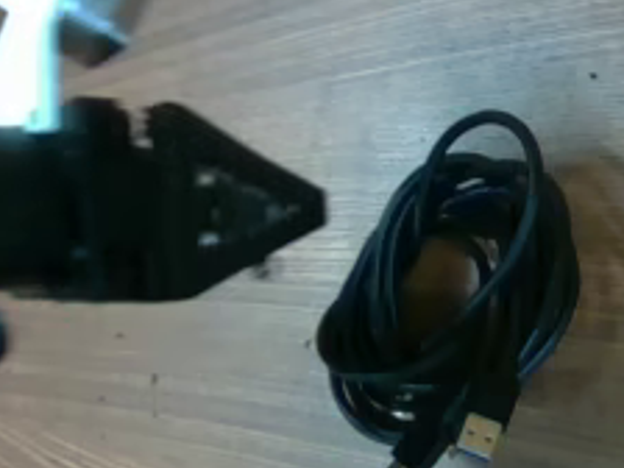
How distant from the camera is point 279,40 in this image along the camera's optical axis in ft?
1.72

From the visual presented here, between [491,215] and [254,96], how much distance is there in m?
0.21

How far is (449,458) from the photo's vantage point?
373 mm

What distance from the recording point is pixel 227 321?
50.5cm

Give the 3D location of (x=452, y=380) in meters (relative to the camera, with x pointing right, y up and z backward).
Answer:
(0.054, -0.055, -0.339)

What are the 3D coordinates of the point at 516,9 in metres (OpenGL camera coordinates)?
(0.091, 0.099, -0.402)

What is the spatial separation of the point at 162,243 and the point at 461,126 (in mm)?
146

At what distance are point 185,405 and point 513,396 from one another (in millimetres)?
235

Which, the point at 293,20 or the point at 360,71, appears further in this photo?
the point at 293,20

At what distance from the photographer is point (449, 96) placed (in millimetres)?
420

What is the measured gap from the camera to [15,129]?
31.3cm

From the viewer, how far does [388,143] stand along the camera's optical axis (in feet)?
1.45

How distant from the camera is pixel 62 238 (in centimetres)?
30.8

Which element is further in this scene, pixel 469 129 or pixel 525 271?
pixel 469 129

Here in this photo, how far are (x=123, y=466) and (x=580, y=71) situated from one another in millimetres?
349

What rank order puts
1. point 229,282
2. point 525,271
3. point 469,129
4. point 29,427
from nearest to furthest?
point 525,271 < point 469,129 < point 229,282 < point 29,427

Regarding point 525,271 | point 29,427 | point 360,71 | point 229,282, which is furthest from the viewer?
point 29,427

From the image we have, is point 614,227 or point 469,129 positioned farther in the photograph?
point 469,129

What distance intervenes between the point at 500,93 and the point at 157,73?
0.911 ft

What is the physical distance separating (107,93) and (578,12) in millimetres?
368

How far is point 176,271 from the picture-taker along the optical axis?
0.32 metres

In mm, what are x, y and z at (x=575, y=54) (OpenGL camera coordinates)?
(110, 75, -373)

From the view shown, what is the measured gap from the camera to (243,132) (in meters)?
0.53
